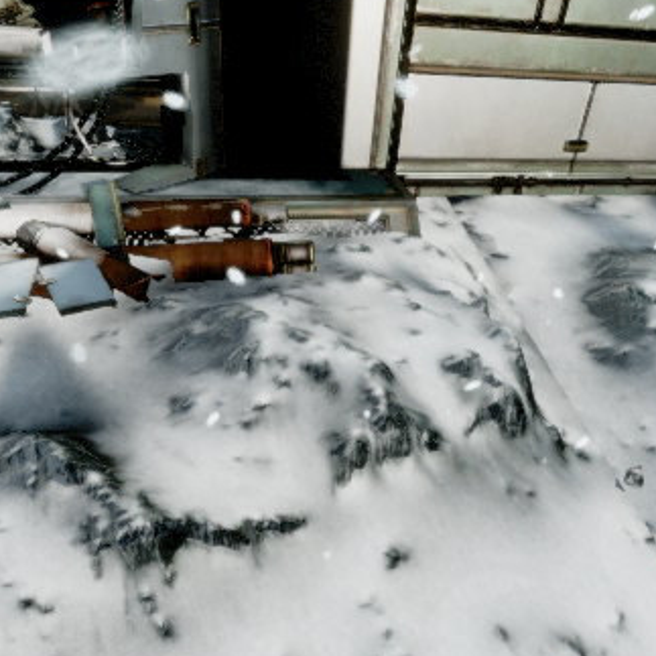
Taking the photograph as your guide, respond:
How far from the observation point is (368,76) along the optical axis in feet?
19.4

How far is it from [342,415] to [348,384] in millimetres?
162

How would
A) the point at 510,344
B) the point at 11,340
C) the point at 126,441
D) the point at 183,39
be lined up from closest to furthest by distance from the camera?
1. the point at 126,441
2. the point at 510,344
3. the point at 11,340
4. the point at 183,39

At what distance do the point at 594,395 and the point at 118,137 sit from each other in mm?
4879

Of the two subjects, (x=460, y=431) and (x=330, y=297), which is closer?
(x=460, y=431)

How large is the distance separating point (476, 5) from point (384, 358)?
11.8ft

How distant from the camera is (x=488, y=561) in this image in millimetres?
3113

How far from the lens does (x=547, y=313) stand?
17.0ft

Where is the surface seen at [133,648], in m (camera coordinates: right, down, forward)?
(-0.78, 1.30, 2.48)

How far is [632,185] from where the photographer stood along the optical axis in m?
6.87

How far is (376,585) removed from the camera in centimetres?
283

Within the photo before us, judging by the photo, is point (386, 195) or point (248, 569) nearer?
point (248, 569)

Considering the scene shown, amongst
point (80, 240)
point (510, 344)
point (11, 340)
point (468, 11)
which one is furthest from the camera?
point (468, 11)

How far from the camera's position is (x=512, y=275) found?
18.2ft

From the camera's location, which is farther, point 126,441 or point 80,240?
point 80,240

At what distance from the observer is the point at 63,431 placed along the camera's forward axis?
123 inches

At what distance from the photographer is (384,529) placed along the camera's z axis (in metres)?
3.05

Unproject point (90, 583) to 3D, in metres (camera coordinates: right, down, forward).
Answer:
(-0.97, 1.05, 2.56)

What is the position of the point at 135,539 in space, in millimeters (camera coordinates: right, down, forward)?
(-780, 868, 2570)

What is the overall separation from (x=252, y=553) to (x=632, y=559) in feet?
7.20

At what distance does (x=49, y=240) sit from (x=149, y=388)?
1624 mm

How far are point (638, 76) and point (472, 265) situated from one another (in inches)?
99.0

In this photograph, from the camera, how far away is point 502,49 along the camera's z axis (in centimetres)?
590
